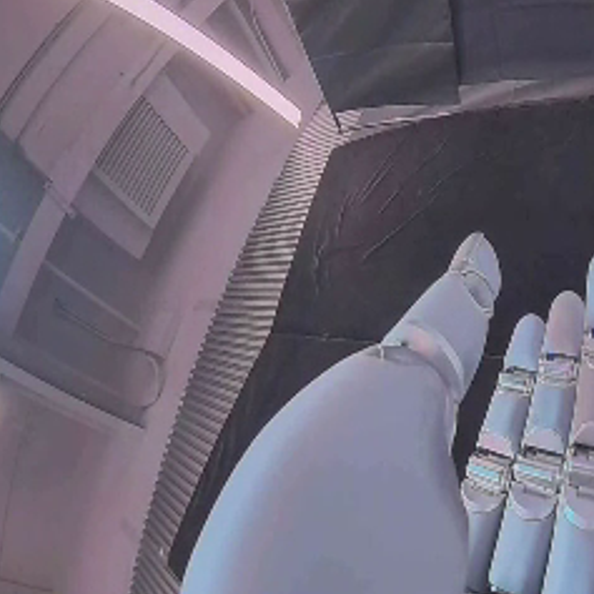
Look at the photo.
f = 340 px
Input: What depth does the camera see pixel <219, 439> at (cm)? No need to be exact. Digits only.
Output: 123
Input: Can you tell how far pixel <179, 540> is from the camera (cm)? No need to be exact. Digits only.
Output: 118
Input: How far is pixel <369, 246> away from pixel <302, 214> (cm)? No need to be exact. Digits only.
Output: 50
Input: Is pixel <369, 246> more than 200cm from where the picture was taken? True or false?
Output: False.
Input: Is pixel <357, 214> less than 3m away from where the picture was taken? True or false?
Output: True.
